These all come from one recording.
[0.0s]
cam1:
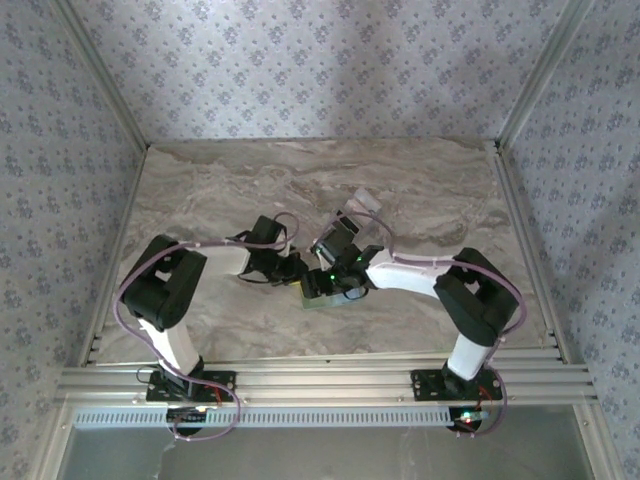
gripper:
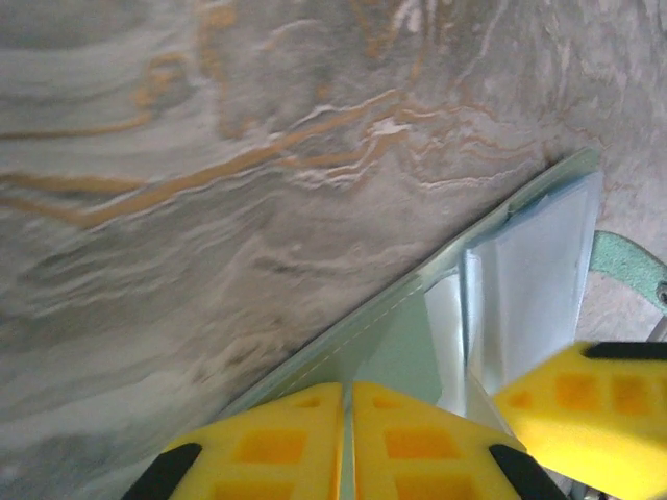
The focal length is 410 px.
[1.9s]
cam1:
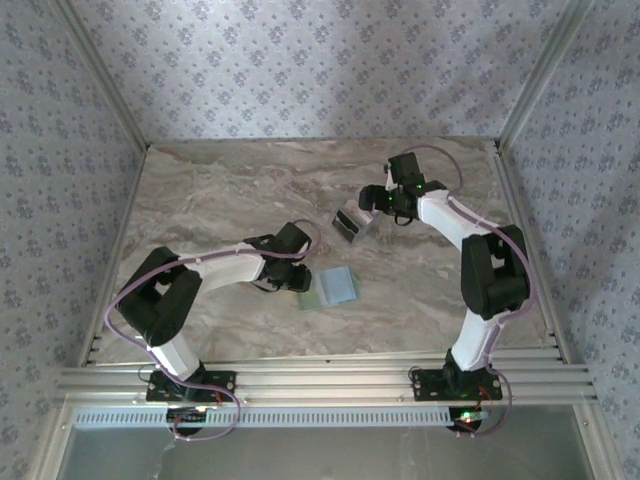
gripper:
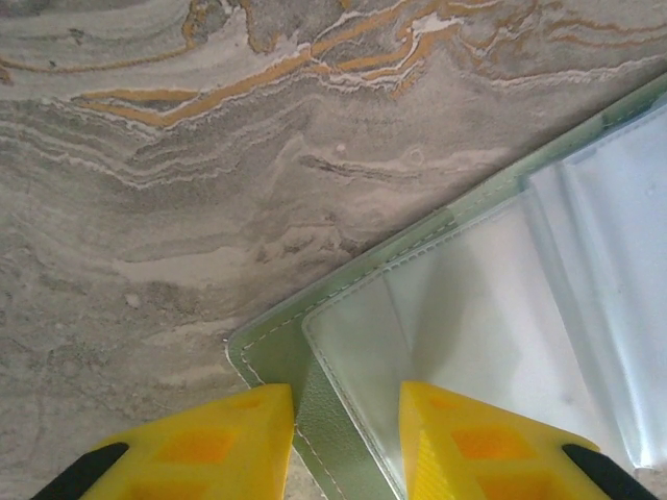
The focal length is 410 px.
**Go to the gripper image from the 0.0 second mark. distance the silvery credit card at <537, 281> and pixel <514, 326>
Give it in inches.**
0.8 in

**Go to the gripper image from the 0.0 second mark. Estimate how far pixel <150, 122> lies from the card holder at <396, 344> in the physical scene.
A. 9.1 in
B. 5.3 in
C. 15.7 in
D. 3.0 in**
D. 3.0 in

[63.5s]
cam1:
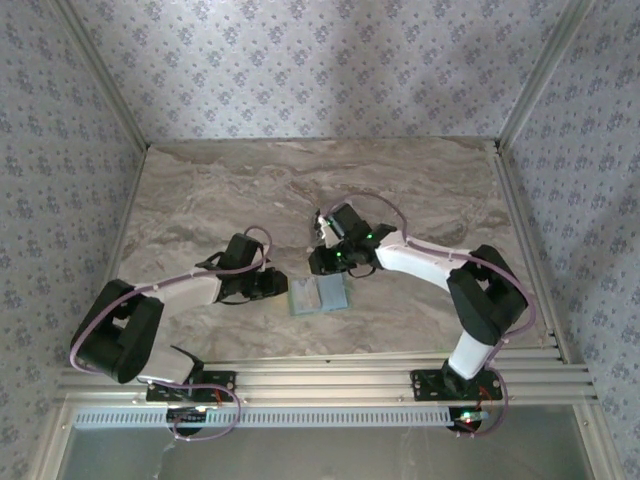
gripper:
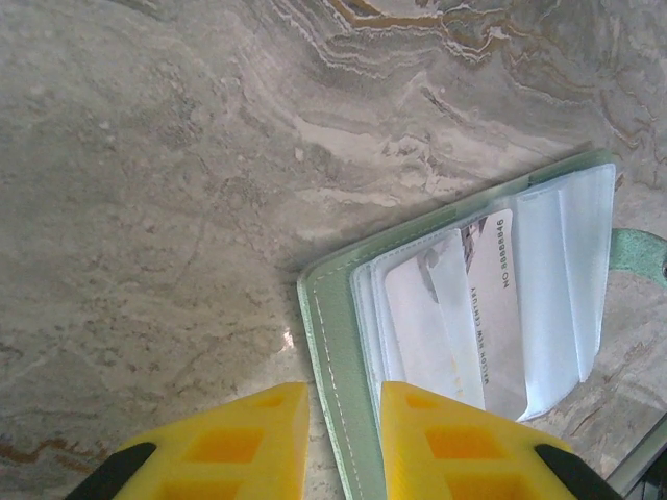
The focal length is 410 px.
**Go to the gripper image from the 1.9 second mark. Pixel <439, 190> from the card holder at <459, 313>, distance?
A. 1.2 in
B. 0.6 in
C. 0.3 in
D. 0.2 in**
A. 1.2 in

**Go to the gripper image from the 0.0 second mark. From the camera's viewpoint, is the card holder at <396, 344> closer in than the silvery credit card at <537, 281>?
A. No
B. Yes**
B. Yes

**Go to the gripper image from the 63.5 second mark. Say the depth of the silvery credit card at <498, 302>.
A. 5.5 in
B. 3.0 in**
A. 5.5 in

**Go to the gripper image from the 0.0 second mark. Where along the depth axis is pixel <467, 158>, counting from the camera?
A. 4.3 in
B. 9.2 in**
A. 4.3 in

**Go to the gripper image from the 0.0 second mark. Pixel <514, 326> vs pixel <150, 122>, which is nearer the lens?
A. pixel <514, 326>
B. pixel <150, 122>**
B. pixel <150, 122>

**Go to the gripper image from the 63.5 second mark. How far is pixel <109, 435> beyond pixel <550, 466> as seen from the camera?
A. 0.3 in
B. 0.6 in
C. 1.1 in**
C. 1.1 in

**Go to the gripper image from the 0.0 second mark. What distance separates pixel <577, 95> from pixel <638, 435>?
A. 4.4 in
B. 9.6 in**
A. 4.4 in

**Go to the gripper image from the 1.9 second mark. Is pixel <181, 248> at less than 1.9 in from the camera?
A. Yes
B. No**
B. No

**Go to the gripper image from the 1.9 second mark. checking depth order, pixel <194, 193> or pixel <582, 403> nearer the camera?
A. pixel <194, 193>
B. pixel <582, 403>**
A. pixel <194, 193>

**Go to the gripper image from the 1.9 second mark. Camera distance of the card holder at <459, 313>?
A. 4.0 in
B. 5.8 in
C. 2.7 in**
A. 4.0 in

